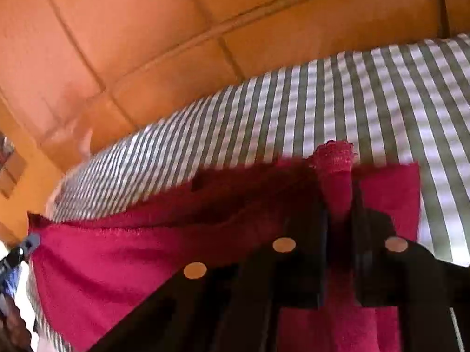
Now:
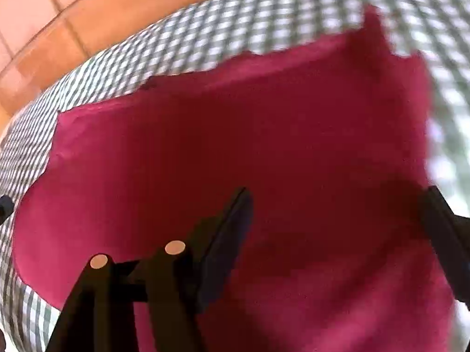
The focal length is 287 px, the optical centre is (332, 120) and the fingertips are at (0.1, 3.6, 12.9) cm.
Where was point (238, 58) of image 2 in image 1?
[273, 161]
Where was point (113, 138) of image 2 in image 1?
[160, 226]
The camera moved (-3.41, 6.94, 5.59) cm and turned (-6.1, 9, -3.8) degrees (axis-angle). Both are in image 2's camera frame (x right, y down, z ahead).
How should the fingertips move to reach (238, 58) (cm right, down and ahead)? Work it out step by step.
Same point in image 1: (273, 161)
Lens distortion: too large to triangulate
Estimated depth: about 25.8 cm
Right of the camera: about -8.9 cm
Down from the camera: about -5.9 cm
From the fingertips = (right, down, depth) - fingertips = (-8.9, -5.9, 25.8) - (0.1, 3.6, 12.9) = (-9.0, -9.5, 12.9) cm
Between the fingers? no
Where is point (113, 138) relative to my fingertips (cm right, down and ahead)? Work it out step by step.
Same point in image 1: (160, 226)
Lens distortion: too large to triangulate
Estimated depth: about 22.9 cm
Right of the camera: about -22.3 cm
Down from the camera: about 1.8 cm
From the fingertips = (right, down, depth) - fingertips = (-22.3, 1.8, 22.9) - (0.1, 3.6, 12.9) = (-22.4, -1.8, 10.0) cm
Between the fingers? no
